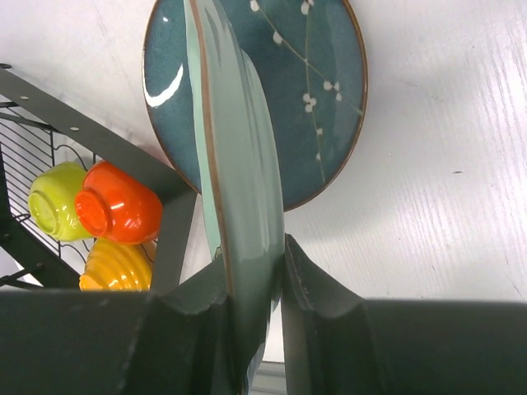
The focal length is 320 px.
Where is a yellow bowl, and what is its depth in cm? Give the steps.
Pixel: (53, 189)
Edge pixels: (55, 166), (61, 240)
Apparent size = √((61 - 55)² + (240 - 166)²) = 74 px
Physical size ≈ 9.6 cm
Depth = focal length × physical size / apparent size = 320 × 9.6 / 74 = 41.5 cm
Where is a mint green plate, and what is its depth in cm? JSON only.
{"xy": [235, 136], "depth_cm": 8.6}
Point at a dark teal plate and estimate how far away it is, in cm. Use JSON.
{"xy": [315, 96], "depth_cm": 25.0}
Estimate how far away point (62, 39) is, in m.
0.40
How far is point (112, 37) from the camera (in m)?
0.35
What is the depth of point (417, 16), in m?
0.21
